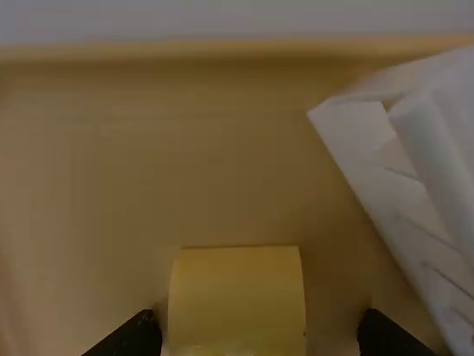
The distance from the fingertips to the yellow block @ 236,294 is 0.022 m.
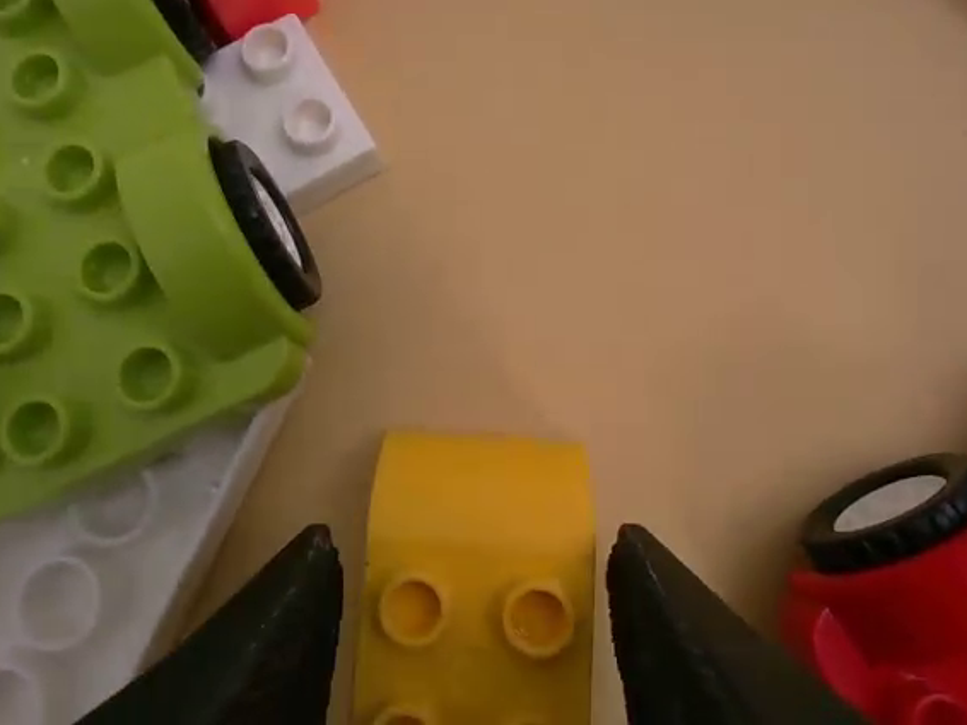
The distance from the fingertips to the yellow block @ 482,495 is 0.014 m.
